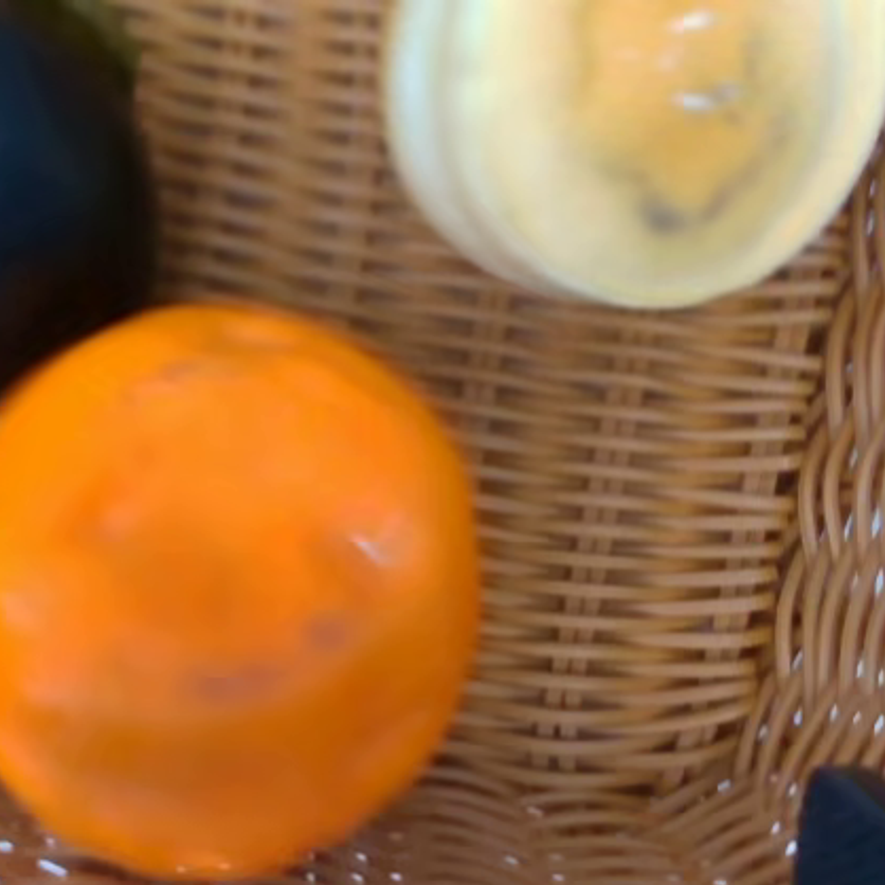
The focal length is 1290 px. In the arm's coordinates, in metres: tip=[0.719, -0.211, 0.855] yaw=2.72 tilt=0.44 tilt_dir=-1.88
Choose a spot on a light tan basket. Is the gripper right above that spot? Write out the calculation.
Light tan basket: at (708, 481)
Where the gripper would land: (308, 706)
Error right in the picture ~ 0.070 m
Error up in the picture ~ 0.039 m
Picture right, in the arm's axes = (cos(yaw), sin(yaw)) = (cos(2.72), sin(2.72)) = (-0.912, 0.409)
Picture up, in the arm's axes = (-sin(yaw), cos(yaw)) = (-0.409, -0.912)
Move = error right * picture right + error up * picture up = 0.070 * (-0.912, 0.409) + 0.039 * (-0.409, -0.912) = (-0.080, -0.007) m
Goal = tip + move = (0.719, -0.211) + (-0.080, -0.007) = (0.639, -0.218) m
Length of the move = sqrt((-0.080)**2 + (-0.007)**2) = 0.080 m
Lined up (within 0.02 m)? 0.080 >= 0.02, so no
